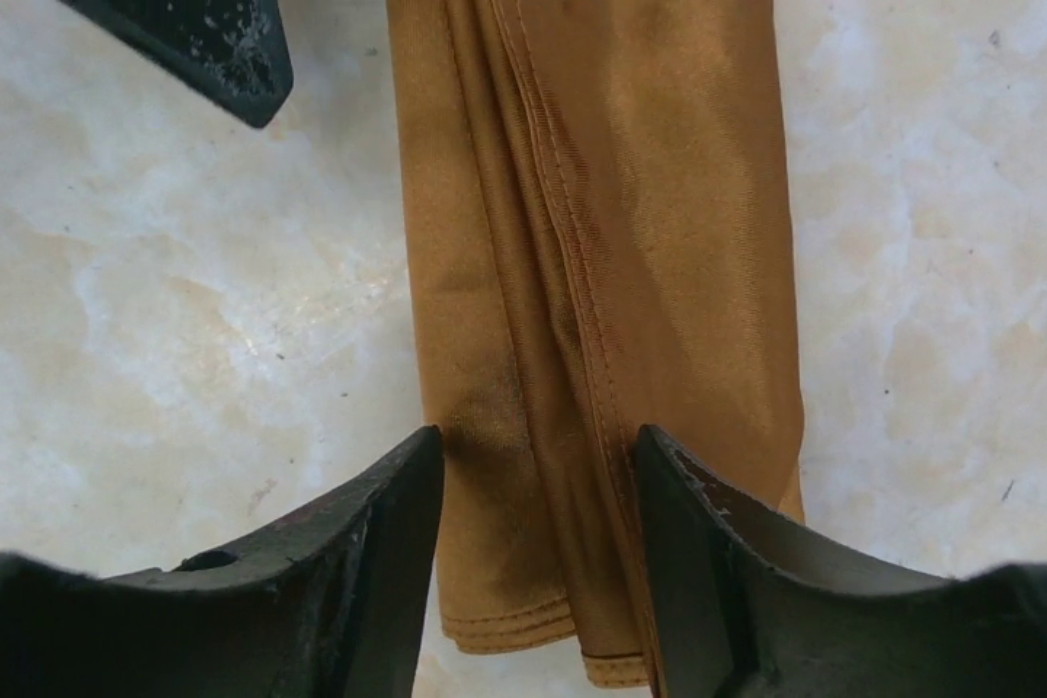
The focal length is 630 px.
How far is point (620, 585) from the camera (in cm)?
15.7
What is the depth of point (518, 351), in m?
0.153
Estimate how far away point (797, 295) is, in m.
0.172
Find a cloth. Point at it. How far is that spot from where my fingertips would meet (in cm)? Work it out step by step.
Where the fingertips would meet: at (539, 440), depth ≈ 14.9 cm
Cloth: at (592, 109), depth ≈ 14.9 cm
Forward = object depth - fingertip depth = 14.9 - 14.9 = 0.0 cm
Right of the fingertips ≈ 1.3 cm
Down from the fingertips ≈ -7.8 cm
Distance = sqrt(forward^2 + right^2 + down^2) = sqrt(0.0^2 + 1.3^2 + (-7.8)^2) = 7.9 cm
